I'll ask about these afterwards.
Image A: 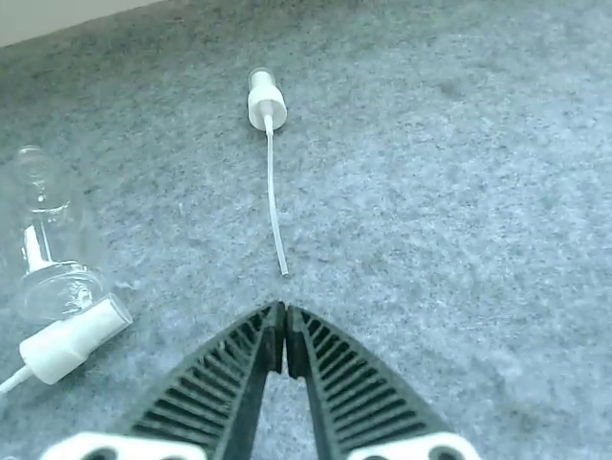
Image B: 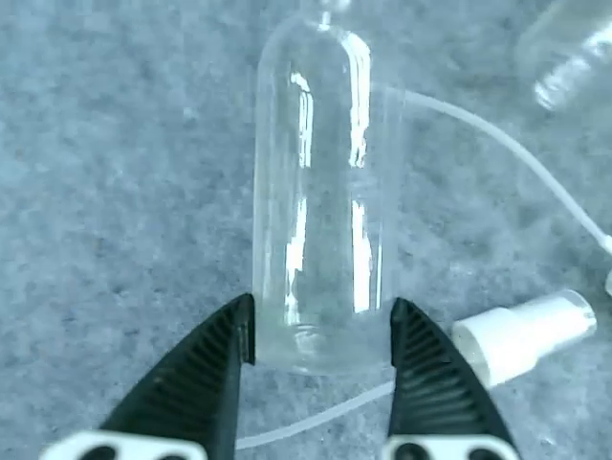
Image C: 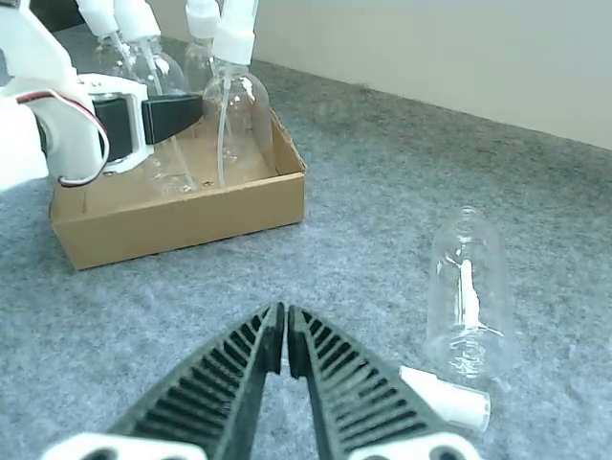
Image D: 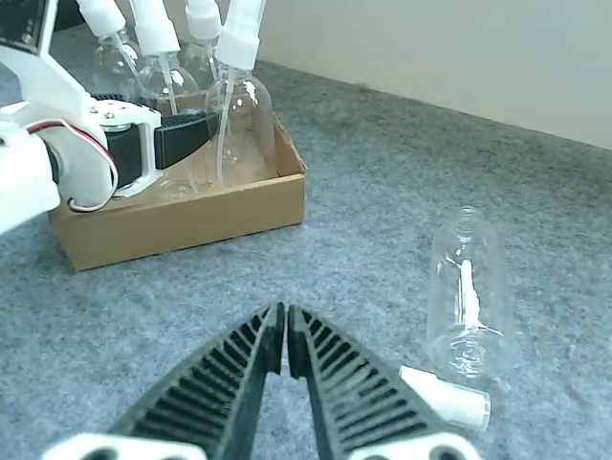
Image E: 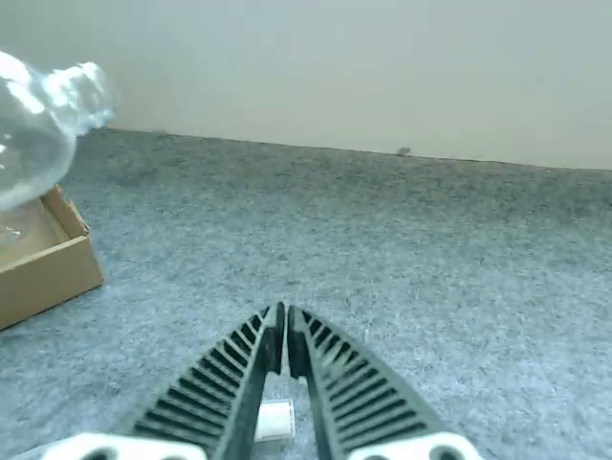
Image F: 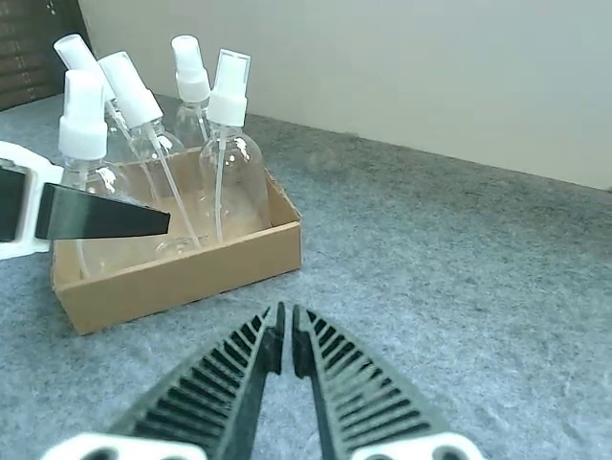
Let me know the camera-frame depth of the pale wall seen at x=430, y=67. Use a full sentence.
In this image, the depth of the pale wall seen at x=430, y=67 is roughly 41.2 cm.
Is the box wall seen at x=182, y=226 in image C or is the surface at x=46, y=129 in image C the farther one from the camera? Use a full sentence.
Of the box wall seen at x=182, y=226 in image C and the surface at x=46, y=129 in image C, the one sitting further away is the box wall seen at x=182, y=226 in image C.
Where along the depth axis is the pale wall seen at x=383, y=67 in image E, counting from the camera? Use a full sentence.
Looking through the camera, the pale wall seen at x=383, y=67 in image E is about 39.0 cm away.
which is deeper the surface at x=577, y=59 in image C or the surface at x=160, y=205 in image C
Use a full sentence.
Given the surface at x=577, y=59 in image C and the surface at x=160, y=205 in image C, the farther one from the lens is the surface at x=577, y=59 in image C.
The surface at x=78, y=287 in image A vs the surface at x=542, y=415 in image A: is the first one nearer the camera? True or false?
False
